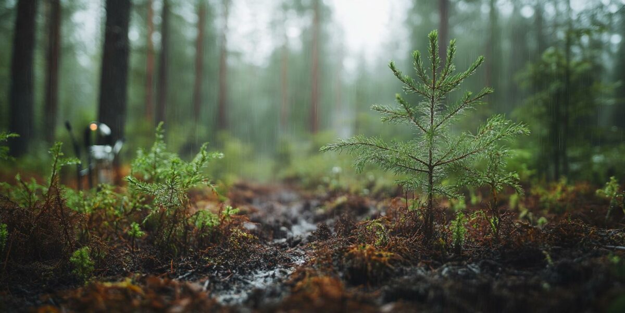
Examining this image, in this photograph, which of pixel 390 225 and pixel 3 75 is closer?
pixel 390 225

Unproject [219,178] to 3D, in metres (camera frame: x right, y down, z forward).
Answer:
(-2.63, 0.62, 8.09)

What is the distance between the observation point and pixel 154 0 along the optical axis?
13586 millimetres

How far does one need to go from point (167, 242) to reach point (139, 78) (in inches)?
574

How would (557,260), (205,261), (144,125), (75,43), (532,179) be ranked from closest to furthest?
(557,260) → (205,261) → (532,179) → (144,125) → (75,43)

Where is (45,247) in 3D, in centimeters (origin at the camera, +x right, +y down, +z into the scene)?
(-271, 92, 291)

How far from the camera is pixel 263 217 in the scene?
4.82 metres

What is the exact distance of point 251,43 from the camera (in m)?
21.0

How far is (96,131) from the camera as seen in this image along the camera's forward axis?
6109mm

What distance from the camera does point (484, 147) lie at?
9.02 ft

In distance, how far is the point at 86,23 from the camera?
9.05 m

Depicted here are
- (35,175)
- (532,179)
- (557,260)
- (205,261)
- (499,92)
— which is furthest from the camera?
(499,92)

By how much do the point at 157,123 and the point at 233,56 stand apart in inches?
290

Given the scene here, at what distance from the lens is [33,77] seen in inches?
403

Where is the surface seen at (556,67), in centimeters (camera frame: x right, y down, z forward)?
(465, -169, 548)

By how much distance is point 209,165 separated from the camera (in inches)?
396

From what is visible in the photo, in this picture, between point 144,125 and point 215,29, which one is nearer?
point 144,125

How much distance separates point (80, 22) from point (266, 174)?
32.0ft

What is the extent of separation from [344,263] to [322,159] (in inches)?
374

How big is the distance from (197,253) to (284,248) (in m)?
1.01

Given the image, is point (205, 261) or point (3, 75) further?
point (3, 75)

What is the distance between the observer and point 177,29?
57.0 feet

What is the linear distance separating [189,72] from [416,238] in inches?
770
